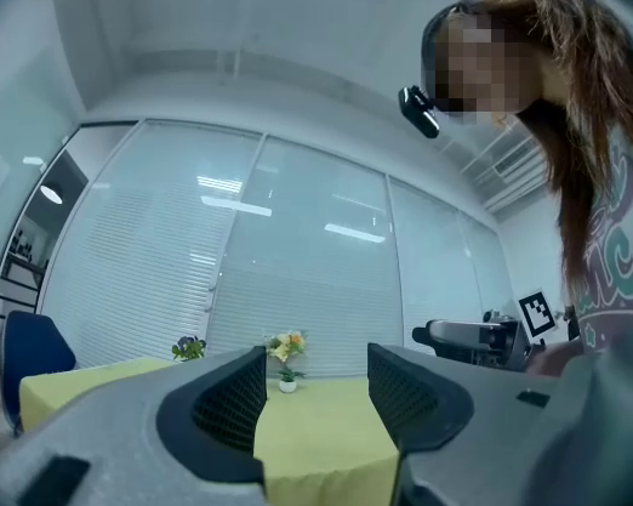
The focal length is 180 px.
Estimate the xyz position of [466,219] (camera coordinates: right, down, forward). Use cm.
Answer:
(173.5, -39.9, 176.4)

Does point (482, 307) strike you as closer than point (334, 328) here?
No

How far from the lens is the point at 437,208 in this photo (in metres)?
1.599

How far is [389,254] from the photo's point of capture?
1.171 meters

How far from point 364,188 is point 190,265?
4.087 feet

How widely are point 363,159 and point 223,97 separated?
1400mm

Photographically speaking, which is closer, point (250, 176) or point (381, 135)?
point (250, 176)

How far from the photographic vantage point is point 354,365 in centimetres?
83.7

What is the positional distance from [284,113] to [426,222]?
1.580 metres

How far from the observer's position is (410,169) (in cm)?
166.6

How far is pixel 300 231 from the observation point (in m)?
1.028

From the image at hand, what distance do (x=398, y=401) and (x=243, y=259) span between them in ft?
2.967

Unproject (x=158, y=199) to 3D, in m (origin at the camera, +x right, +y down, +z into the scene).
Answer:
(-0.896, -0.307, 0.824)

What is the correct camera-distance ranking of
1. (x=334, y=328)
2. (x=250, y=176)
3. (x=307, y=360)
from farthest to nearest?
(x=250, y=176), (x=334, y=328), (x=307, y=360)

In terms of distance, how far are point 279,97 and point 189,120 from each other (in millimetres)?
909

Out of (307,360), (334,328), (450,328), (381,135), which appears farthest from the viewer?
(381,135)

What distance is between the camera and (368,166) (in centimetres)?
144.1

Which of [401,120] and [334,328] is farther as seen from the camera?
[401,120]

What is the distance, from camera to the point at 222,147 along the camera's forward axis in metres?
1.082

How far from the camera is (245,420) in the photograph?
6.3cm

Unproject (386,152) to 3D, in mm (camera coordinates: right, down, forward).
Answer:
(696, -1007, 1635)

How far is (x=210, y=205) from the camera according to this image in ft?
3.005

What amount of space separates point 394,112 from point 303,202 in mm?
1830
